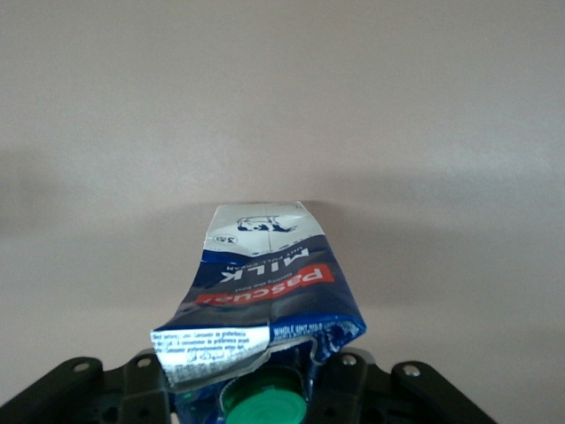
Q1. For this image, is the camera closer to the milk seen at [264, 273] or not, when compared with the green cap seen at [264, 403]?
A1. No.

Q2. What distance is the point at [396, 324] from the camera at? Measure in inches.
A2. Maybe 14.1 in.

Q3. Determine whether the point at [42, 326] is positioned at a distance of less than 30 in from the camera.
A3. Yes.

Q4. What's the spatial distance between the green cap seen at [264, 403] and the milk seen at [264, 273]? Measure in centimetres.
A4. I'd say 5.2 cm.

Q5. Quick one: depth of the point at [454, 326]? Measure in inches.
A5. Depth: 14.1 in.

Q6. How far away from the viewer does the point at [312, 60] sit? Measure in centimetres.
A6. Close to 33.0 cm.

